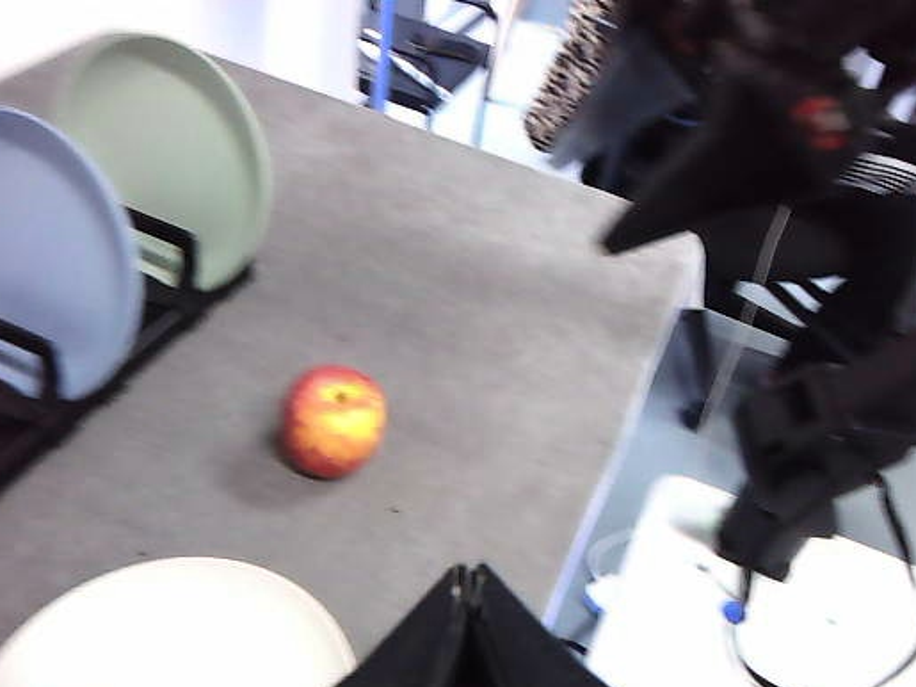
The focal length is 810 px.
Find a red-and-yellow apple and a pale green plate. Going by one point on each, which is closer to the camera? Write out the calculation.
Red-and-yellow apple: at (333, 422), depth ≈ 54.5 cm
Pale green plate: at (173, 134), depth ≈ 65.2 cm
Comparison: 54.5 < 65.2
Answer: red-and-yellow apple
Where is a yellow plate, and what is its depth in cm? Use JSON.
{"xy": [144, 668], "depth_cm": 47.3}
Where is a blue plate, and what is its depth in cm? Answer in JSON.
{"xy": [11, 250], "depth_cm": 56.7}
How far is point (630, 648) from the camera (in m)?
0.528
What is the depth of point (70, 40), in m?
0.965
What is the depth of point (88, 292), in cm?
55.5
